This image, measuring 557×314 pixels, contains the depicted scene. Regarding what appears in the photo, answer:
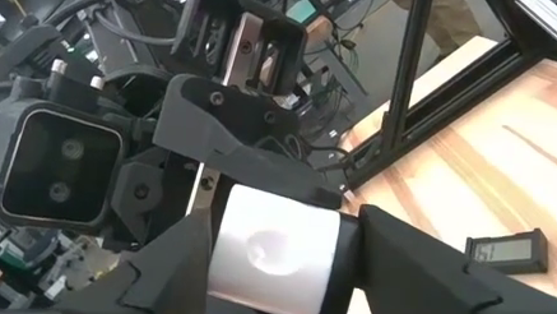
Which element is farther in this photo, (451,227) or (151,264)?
(451,227)

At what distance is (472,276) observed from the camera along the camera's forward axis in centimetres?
7.0

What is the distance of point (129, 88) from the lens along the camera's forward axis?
8.18 inches

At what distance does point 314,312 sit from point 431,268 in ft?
0.13

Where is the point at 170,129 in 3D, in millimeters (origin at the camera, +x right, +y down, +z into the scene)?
(-40, -10, 148)

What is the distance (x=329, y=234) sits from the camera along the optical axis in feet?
0.34

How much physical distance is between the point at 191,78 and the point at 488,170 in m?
0.43

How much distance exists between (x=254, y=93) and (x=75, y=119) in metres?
0.08

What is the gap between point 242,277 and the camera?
10.2 cm

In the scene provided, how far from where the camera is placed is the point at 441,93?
25.17 inches

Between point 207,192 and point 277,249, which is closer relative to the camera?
point 277,249

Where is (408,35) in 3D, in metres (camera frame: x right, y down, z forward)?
(0.172, -0.162, 0.559)

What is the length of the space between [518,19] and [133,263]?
2.017 feet

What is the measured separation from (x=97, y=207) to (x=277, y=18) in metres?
0.11

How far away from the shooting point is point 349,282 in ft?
0.34

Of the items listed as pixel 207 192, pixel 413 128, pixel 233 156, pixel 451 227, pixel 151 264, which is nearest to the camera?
pixel 151 264

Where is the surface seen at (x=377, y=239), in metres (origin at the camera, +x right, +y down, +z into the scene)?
(0.021, 0.018, 0.091)

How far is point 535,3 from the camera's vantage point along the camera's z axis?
515 mm

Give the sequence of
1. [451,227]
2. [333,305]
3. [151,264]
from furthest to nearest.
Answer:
[451,227]
[333,305]
[151,264]

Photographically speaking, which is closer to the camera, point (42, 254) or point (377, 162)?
point (377, 162)

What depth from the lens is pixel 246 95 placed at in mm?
168

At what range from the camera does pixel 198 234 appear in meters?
0.09
